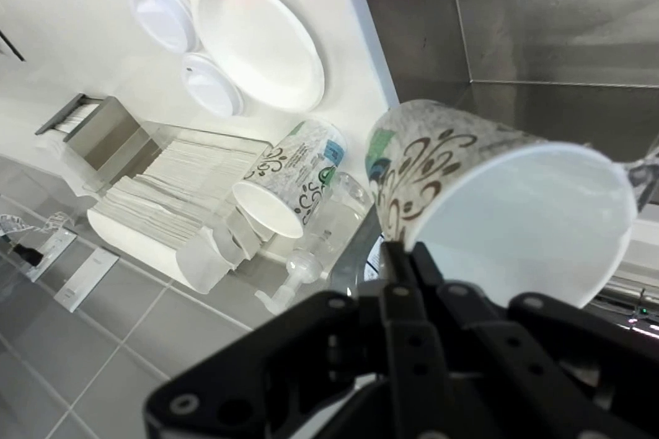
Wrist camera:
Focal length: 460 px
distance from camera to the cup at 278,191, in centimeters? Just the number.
43.7

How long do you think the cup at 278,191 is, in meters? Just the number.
0.124

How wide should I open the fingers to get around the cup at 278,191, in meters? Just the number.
0.072

